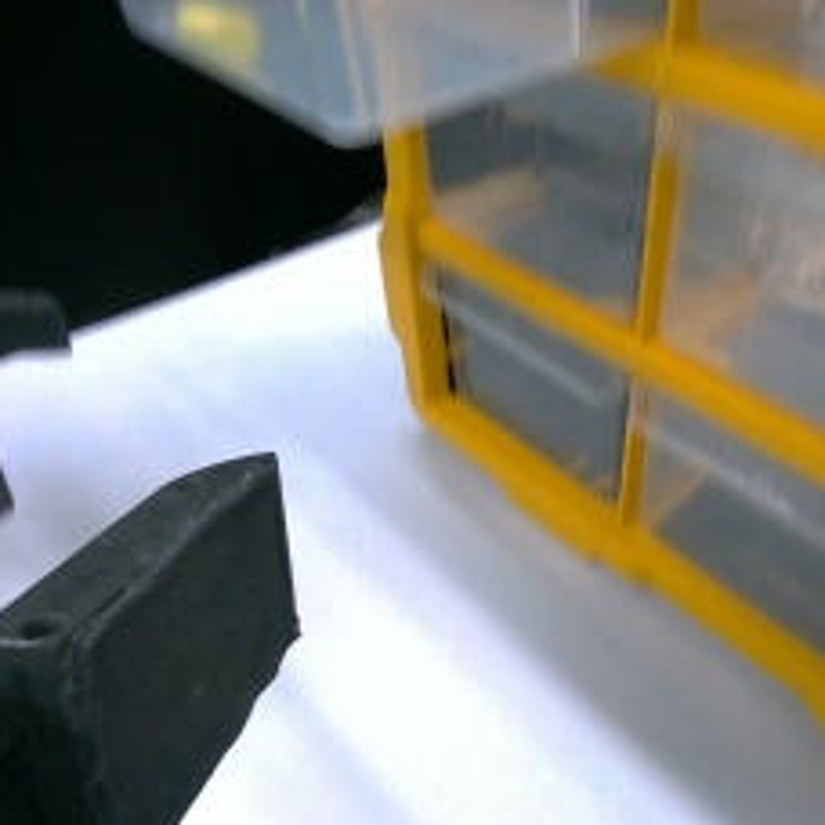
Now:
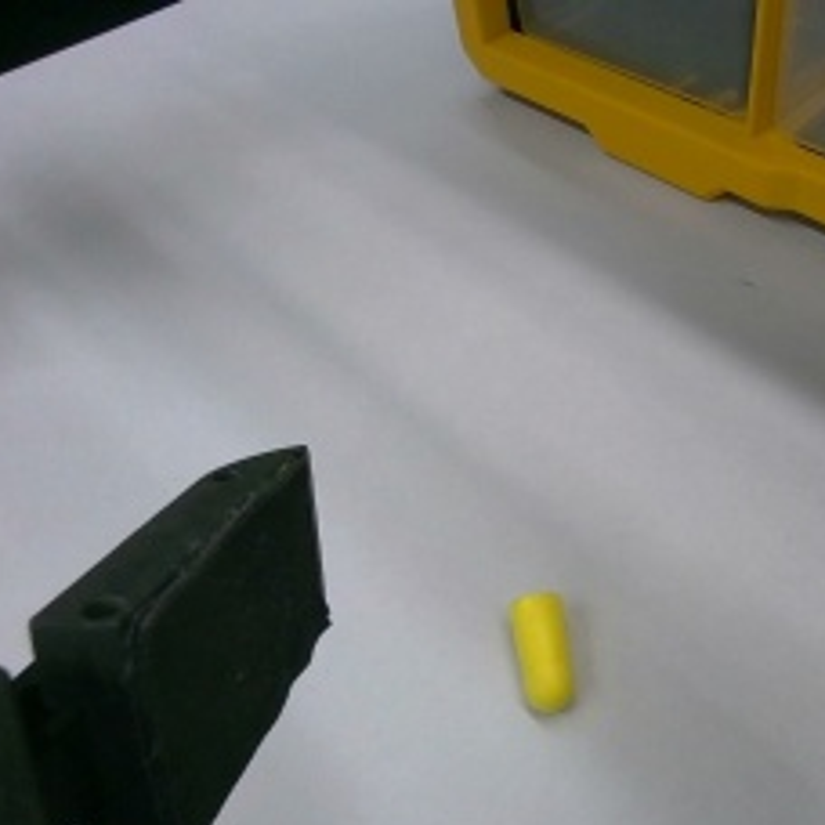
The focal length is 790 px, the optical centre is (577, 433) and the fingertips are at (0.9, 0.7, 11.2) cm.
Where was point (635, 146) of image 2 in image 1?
[535, 509]
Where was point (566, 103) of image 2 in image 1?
[486, 463]
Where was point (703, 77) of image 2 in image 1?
[588, 462]
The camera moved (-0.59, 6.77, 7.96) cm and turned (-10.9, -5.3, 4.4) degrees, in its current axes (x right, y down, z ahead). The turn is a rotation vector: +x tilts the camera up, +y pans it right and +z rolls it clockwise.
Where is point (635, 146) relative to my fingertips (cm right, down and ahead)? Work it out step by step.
Match in image 1: (535, 509)
Lens distortion: small
Without the rotation = (535, 509) rotated by (10.9, 5.3, -4.4) degrees = (608, 358)
Disparity in y = 358 − 146 = 212 px
Pixels from centre = 358 − 433 = -75 px
Depth = (focal length × move down − pixels from centre × move ahead) ÷ disparity = (790 × 6.77 − (-75) × 7.96) ÷ 212 = (5348.3 − (-597)) ÷ 212 = 5945.3 ÷ 212 = 28.0 cm
Right of the camera = (x − centre x) × depth ÷ focal length = (635 − 577) × 28.0 ÷ 790 = 2.1 cm
Down from the camera = (y − centre y) × depth ÷ focal length = (146 − 433) × 28.0 ÷ 790 = -10.2 cm
From the fingertips = (right, down, depth) − fingertips = (2.1, -10.2, 28.0) − (0.9, 0.7, 11.2) = (1.2, -10.9, 16.8) cm
Between the fingers? no
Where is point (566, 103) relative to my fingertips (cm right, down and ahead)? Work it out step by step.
Match in image 1: (486, 463)
Lens distortion: small
Without the rotation = (486, 463) rotated by (10.9, 5.3, -4.4) degrees = (556, 316)
Disparity in y = 316 − 103 = 213 px
Pixels from centre = 316 − 433 = -117 px
Depth = (focal length × move down − pixels from centre × move ahead) ÷ disparity = (790 × 6.77 − (-117) × 7.96) ÷ 213 = (5348.3 − (-931.32)) ÷ 213 = 6279.62 ÷ 213 = 29.5 cm
Right of the camera = (x − centre x) × depth ÷ focal length = (566 − 577) × 29.5 ÷ 790 = -0.4 cm
Down from the camera = (y − centre y) × depth ÷ focal length = (103 − 433) × 29.5 ÷ 790 = -12.3 cm
From the fingertips = (right, down, depth) − fingertips = (-0.4, -12.3, 29.5) − (0.9, 0.7, 11.2) = (-1.3, -13.0, 18.3) cm
Between the fingers? no
